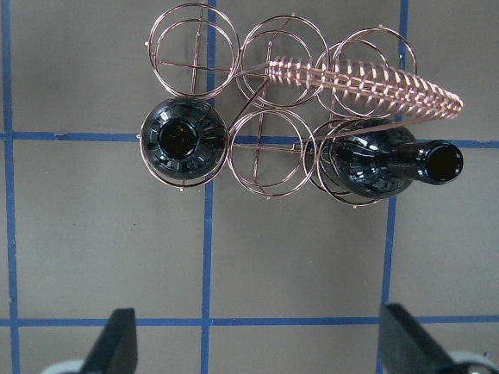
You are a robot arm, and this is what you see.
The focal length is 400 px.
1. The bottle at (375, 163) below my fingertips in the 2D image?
no
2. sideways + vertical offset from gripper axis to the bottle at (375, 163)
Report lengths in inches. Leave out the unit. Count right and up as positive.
(4.4, 1.8)
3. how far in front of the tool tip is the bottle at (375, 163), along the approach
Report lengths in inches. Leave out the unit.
6.8
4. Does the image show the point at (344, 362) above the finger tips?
no
